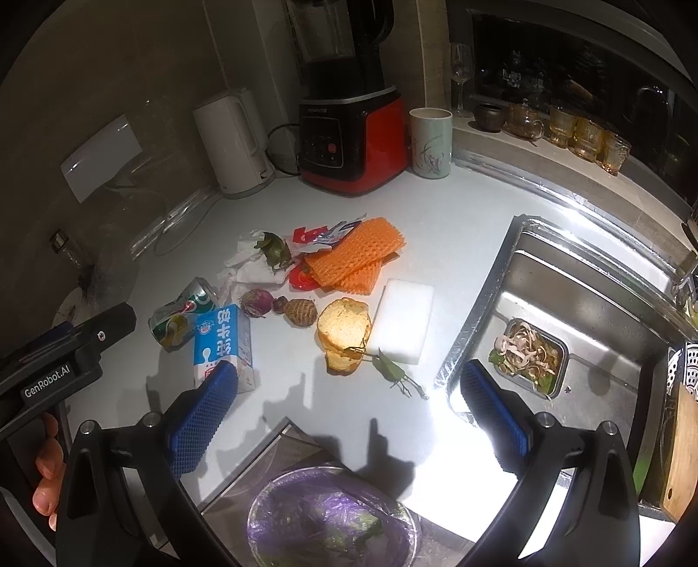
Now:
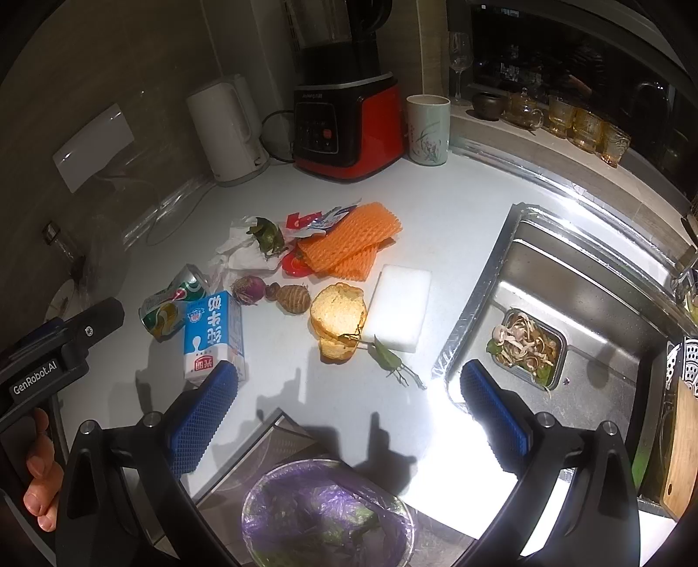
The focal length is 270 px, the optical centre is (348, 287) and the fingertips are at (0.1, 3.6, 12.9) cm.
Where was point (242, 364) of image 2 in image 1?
[251, 374]
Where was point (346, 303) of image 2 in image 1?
[352, 317]
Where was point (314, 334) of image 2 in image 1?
[321, 346]
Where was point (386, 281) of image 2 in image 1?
[390, 295]
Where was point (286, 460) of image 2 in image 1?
[292, 467]
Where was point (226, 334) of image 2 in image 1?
[236, 346]
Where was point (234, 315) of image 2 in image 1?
[243, 327]
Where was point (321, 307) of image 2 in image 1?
[328, 321]
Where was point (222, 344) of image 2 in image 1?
[231, 356]
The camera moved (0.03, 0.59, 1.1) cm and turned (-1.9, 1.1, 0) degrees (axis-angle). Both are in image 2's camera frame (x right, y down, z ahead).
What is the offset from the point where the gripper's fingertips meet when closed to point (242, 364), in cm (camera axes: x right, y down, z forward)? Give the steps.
Match in image 1: (251, 374)
Lens distortion: small
Corrected for the turn = (251, 374) rotated by (1.9, -1.1, 0) degrees = (246, 365)
Parallax in x = 246 - 242 = 4 px, too small to triangulate
Depth by eye ~ 28.6 cm
Right of the camera ~ -12.3 cm
Down from the camera ~ 9.0 cm
From the fingertips = (right, down, depth) - fingertips = (-12.3, 9.0, 28.6) - (0.1, 3.6, 12.9) = (-12.4, 5.4, 15.7) cm
Between the fingers? no
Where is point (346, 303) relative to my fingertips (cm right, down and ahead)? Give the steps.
Match in image 1: (352, 317)
Lens distortion: small
Corrected for the turn = (352, 317) rotated by (1.9, -1.1, 0) degrees = (347, 308)
Parallax in y = 308 - 303 = 5 px, too small to triangulate
Depth by eye ~ 29.2 cm
Right of the camera = (x - centre x) * depth / focal length = (346 - 348) * 29.2 / 270 = -0.2 cm
Down from the camera = (y - centre y) * depth / focal length = (303 - 287) * 29.2 / 270 = 1.7 cm
From the fingertips = (right, down, depth) - fingertips = (-0.2, 1.7, 29.2) - (0.1, 3.6, 12.9) = (-0.3, -1.9, 16.3) cm
Between the fingers? no
